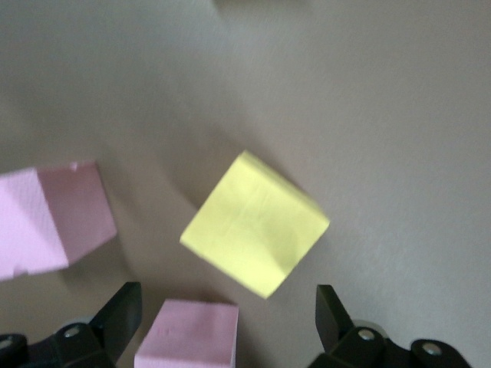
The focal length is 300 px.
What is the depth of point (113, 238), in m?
0.237
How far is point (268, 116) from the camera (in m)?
0.213
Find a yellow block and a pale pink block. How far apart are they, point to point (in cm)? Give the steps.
Yellow block: pixel (256, 225), depth ~ 16.6 cm
Pale pink block: pixel (192, 333), depth ~ 20.5 cm
Difference in the image plane ~ 9.2 cm
Depth difference = 20.5 - 16.6 = 3.9 cm
Total distance = sqrt(difference in the image plane**2 + depth difference**2) = sqrt(9.2**2 + 3.9**2) = 10.0 cm
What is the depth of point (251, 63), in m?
0.207
